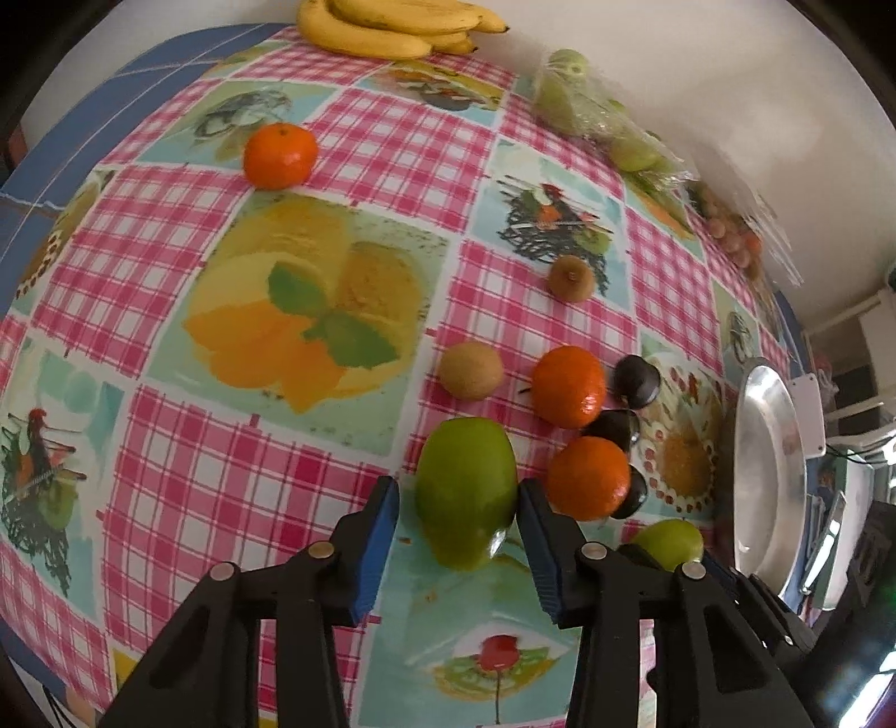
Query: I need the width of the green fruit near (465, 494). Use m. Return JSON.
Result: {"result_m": 0.034}
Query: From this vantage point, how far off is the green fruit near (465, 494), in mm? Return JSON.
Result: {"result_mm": 103}
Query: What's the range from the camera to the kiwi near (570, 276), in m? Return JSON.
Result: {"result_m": 0.157}
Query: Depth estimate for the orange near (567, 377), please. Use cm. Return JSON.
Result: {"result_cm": 13.2}
